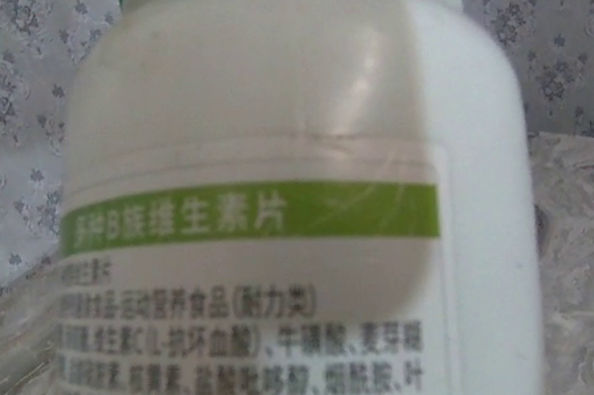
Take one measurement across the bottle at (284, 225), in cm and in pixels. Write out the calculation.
True size ≈ 5.0 cm
Edge pixels: (62, 225), (533, 225)
Apparent size = 533 - 62 = 471 px
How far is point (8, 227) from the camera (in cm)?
50.8
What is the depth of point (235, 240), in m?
0.046
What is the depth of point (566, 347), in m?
0.342
